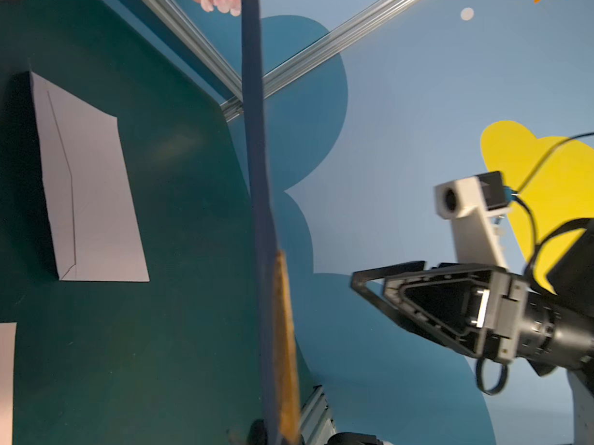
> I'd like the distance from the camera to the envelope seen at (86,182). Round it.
It's 35 centimetres away.
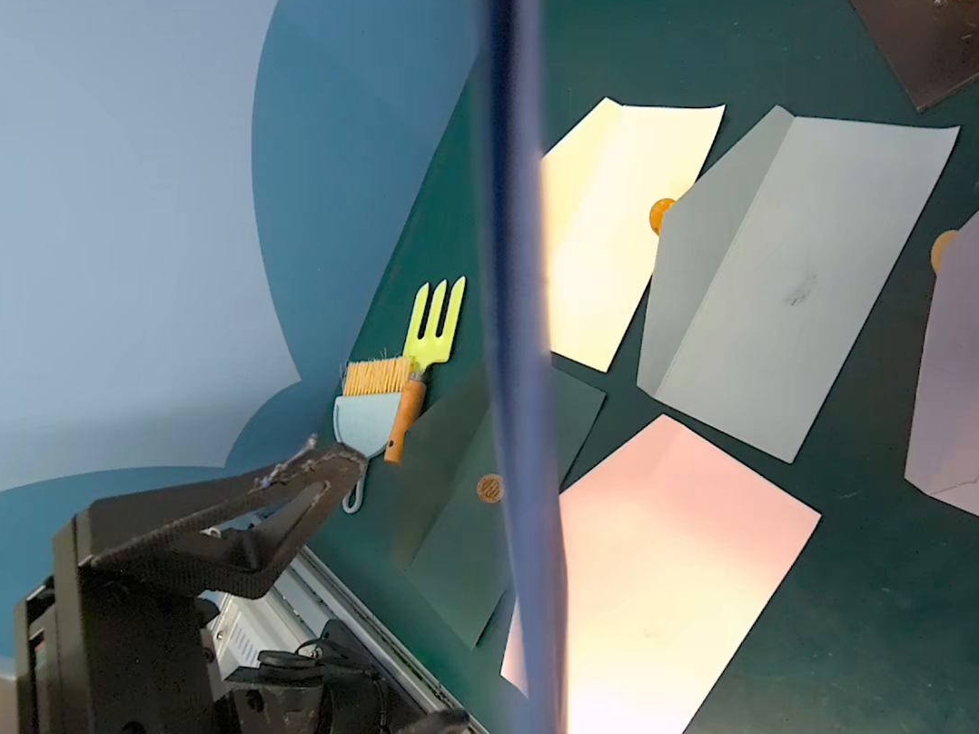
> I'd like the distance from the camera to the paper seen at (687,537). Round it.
It's 42 centimetres away.
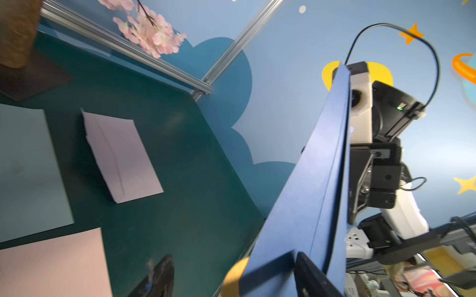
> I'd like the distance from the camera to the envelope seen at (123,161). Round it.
It's 38 centimetres away.
